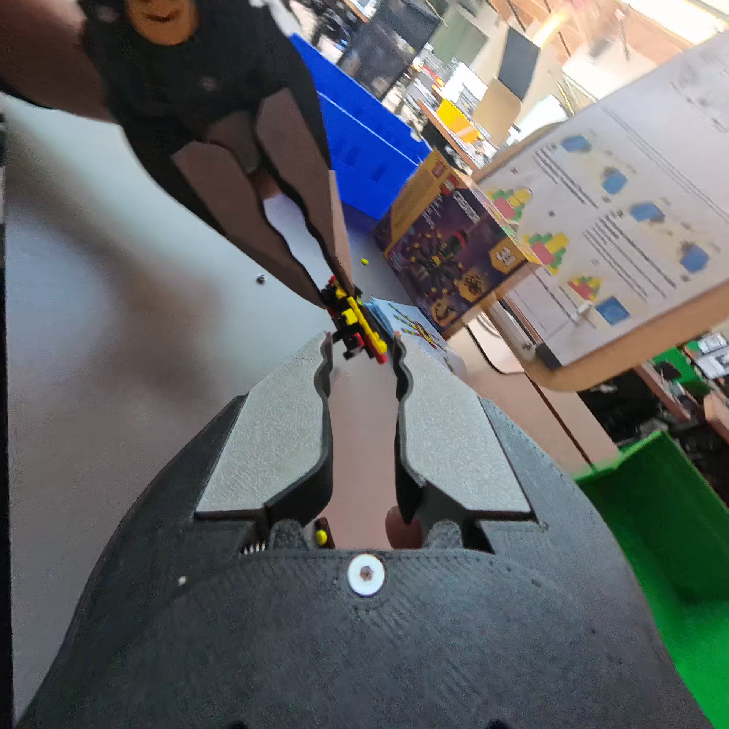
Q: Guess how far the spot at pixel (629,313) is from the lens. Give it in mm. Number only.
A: 362
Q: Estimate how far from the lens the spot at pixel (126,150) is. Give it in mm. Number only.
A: 274
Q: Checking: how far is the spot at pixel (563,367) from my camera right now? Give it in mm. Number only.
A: 380
